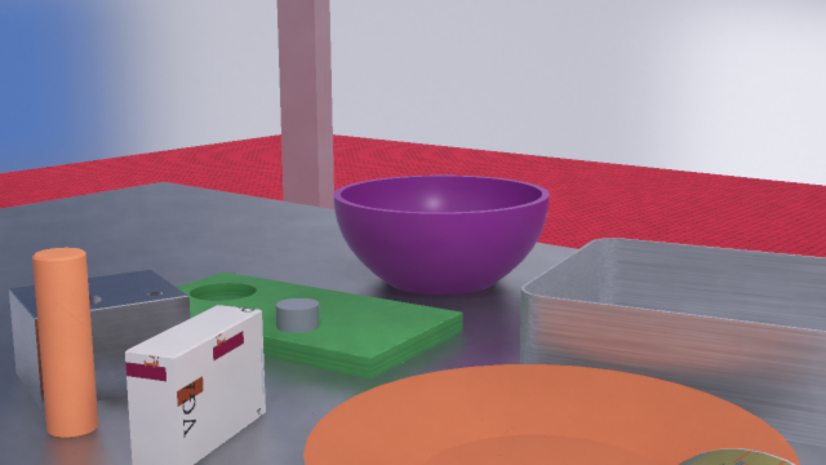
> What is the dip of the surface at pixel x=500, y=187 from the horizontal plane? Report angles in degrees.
86
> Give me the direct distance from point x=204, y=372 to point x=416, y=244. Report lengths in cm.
24.7
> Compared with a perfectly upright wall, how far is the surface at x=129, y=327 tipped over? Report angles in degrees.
0
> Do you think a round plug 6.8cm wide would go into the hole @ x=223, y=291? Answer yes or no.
No
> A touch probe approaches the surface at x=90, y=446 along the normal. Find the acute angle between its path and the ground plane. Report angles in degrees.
90
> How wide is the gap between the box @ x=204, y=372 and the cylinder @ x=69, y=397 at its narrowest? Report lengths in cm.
3.9
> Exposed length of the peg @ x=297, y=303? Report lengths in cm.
1.3
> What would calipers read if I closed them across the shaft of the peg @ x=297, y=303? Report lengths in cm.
2.5
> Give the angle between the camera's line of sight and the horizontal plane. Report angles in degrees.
12
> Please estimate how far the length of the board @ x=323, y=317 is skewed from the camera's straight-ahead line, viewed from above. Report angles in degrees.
58
